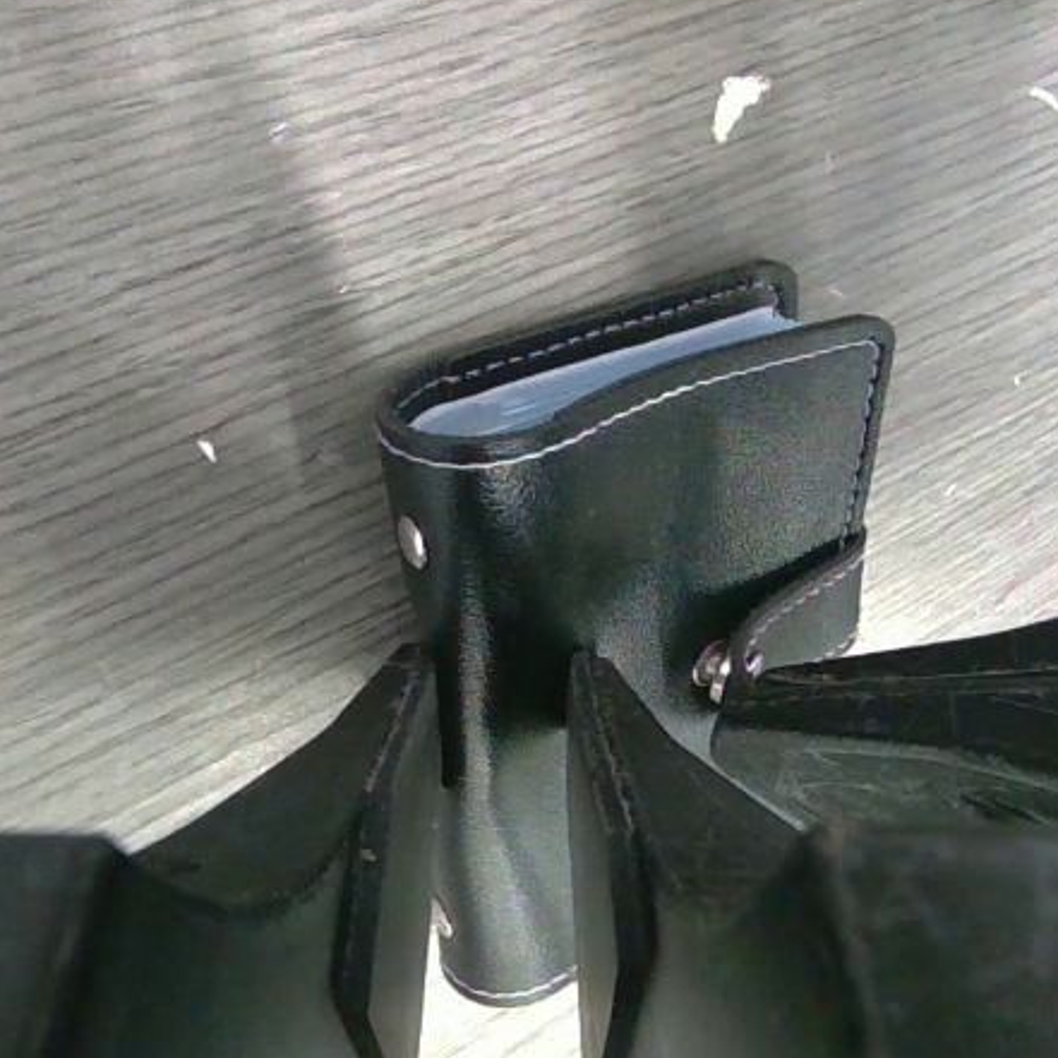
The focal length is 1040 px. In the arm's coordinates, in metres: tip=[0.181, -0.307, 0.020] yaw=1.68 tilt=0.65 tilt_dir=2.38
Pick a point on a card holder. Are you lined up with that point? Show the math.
Card holder: pixel (632, 447)
Going straight down, the gripper lands at: (493, 673)
Gap right in the picture ≈ 0.013 m
Gap up in the picture ≈ 0.037 m
Picture right, in the arm's axes = (cos(yaw), sin(yaw)) = (cos(1.68), sin(1.68)) = (-0.109, 0.994)
Picture up, in the arm's axes = (-sin(yaw), cos(yaw)) = (-0.994, -0.109)
Move = gap right * picture right + gap up * picture up = 0.013 * (-0.109, 0.994) + 0.037 * (-0.994, -0.109) = (-0.038, 0.009) m
Goal = tip + move = (0.181, -0.307) + (-0.038, 0.009) = (0.143, -0.298) m
Length of the move = sqrt((-0.038)^2 + 0.009^2) = 0.039 m
Lined up (within 0.02 m)? 0.039 >= 0.02, so no
